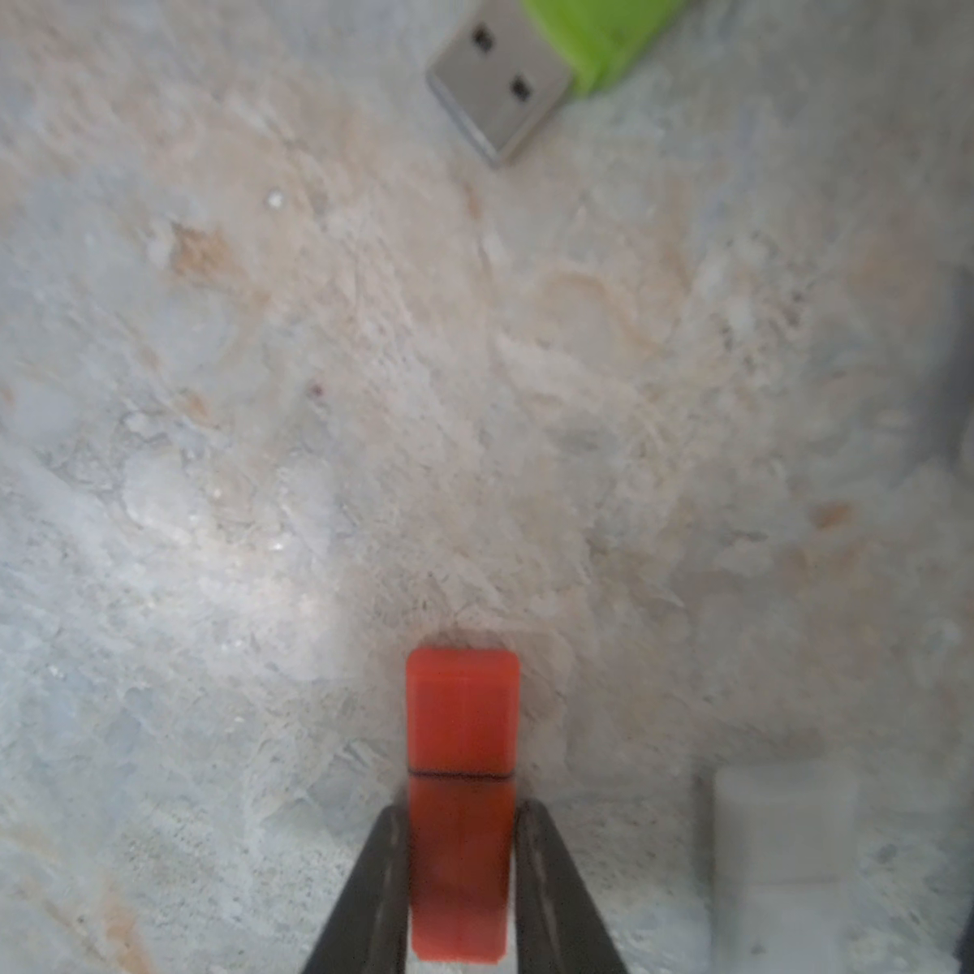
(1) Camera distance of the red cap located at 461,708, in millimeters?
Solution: Roughly 82 millimeters.
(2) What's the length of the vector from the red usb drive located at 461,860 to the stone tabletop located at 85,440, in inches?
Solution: Roughly 3.3 inches.
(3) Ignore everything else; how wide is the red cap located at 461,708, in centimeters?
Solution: Roughly 1.7 centimeters.
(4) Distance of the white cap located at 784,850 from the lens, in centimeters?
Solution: Roughly 9.5 centimeters.
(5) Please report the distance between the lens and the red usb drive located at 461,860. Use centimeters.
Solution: Roughly 8.6 centimeters.
